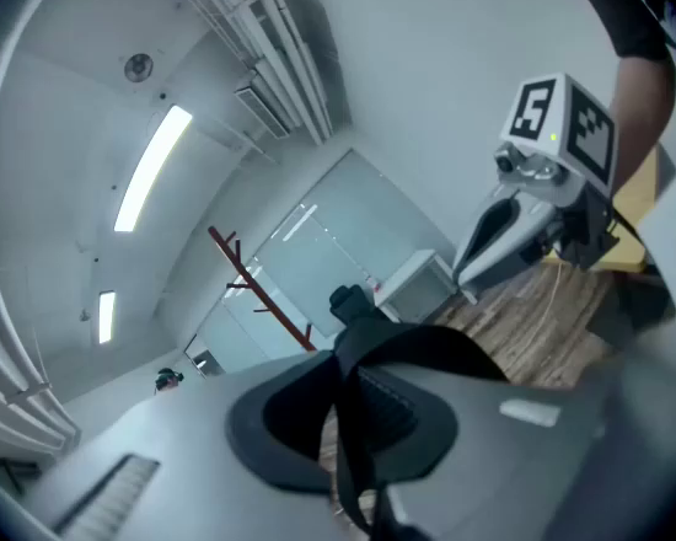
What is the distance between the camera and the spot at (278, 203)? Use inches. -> 101.8 in
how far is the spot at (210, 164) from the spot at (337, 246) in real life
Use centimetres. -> 206.6 cm
